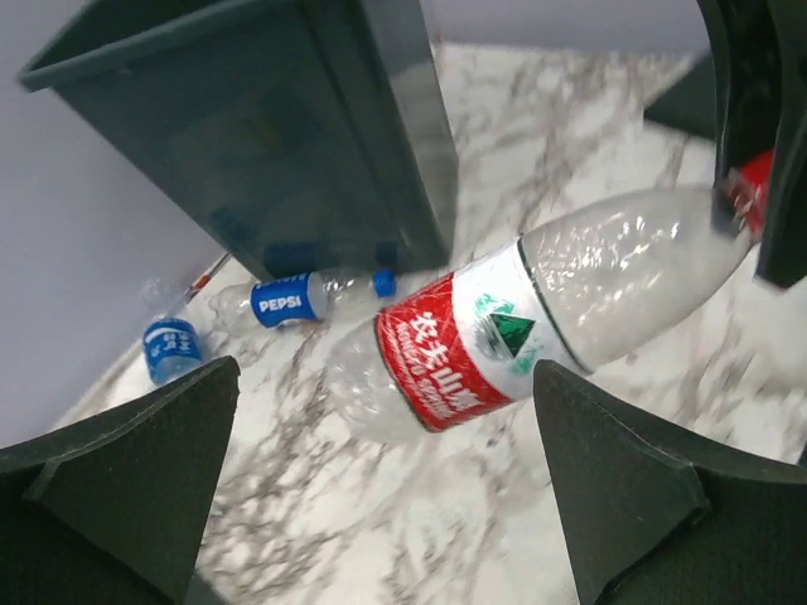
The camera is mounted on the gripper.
Q1. An instruction says 'move ___ from the bottle @ column 607, row 276 to reach the red label @ column 430, row 364' in the camera's view. Which word would make it wrong, left or right?
A1. right

Q2. If you subtract the horizontal image position of the bottle @ column 607, row 276 from that of the red label @ column 430, row 364, measured from the left edge, is the result positive?
A2. no

